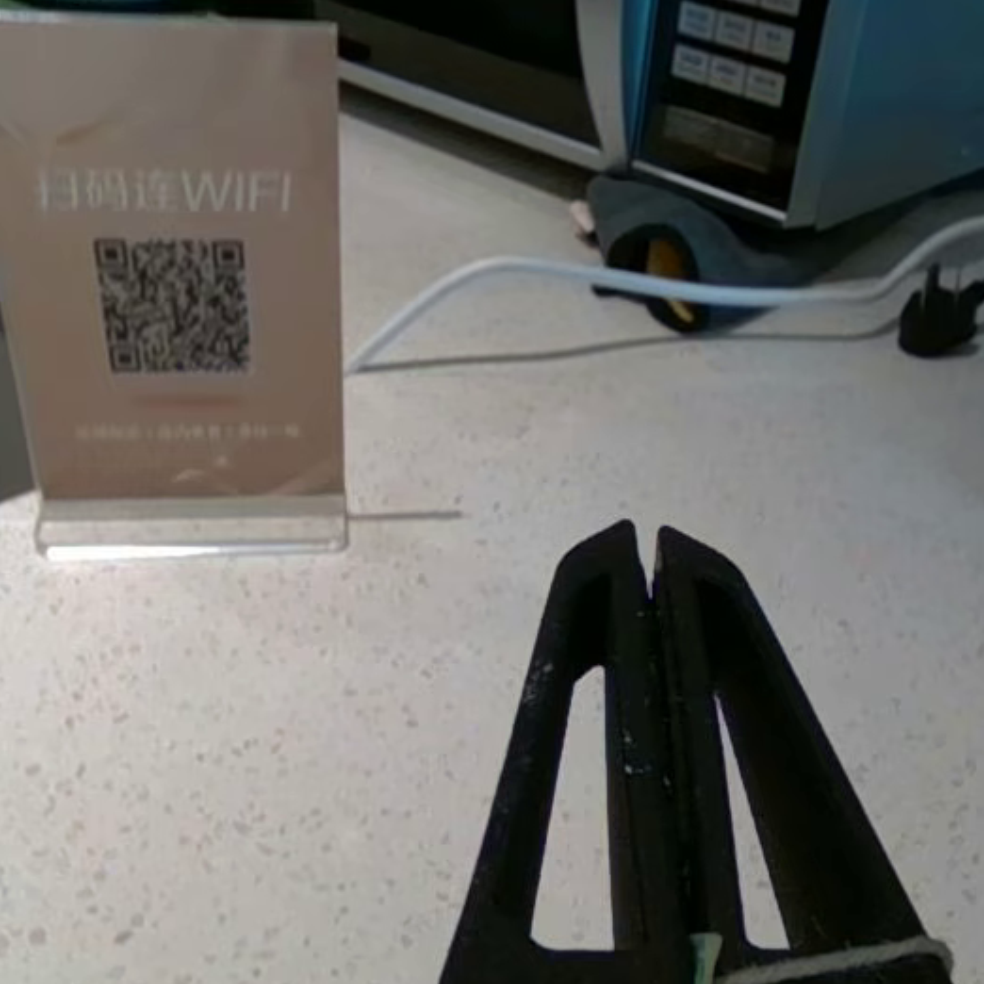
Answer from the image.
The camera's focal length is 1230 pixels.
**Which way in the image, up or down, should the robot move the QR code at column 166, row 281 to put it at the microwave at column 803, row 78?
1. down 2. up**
2.

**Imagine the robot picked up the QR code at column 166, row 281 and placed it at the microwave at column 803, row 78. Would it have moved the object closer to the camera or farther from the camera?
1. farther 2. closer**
1.

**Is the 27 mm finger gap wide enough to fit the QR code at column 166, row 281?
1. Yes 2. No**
2.

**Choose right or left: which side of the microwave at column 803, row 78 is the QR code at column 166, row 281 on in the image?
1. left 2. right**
1.

